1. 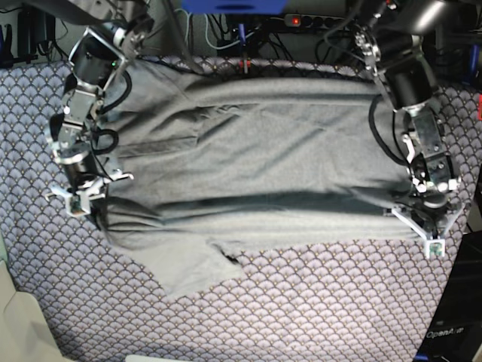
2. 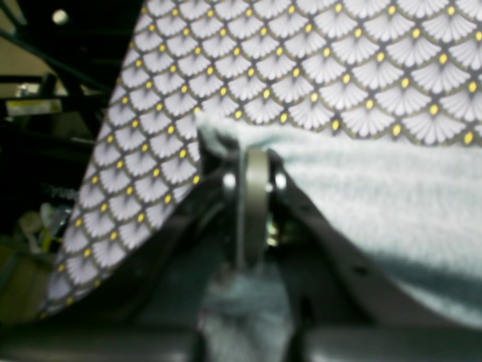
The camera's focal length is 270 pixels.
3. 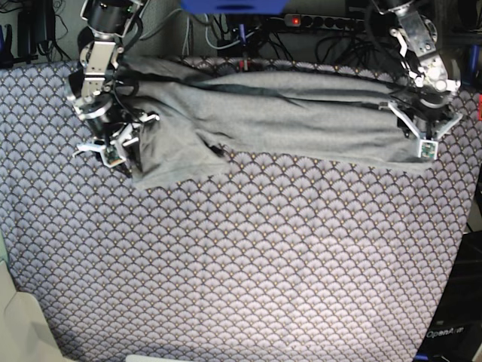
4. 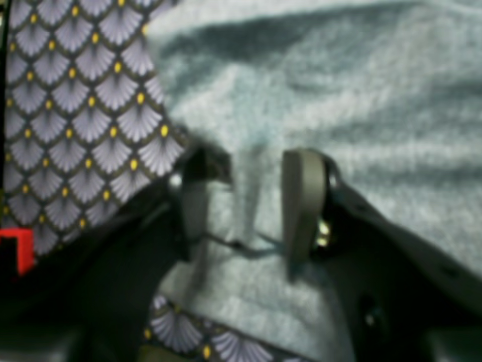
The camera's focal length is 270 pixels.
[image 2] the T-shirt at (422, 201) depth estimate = 6 in
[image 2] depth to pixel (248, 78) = 9 in
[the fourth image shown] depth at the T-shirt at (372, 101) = 4 in
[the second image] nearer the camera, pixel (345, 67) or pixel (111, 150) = pixel (345, 67)
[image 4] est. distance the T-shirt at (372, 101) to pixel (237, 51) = 2 in
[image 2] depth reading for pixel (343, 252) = 3 in
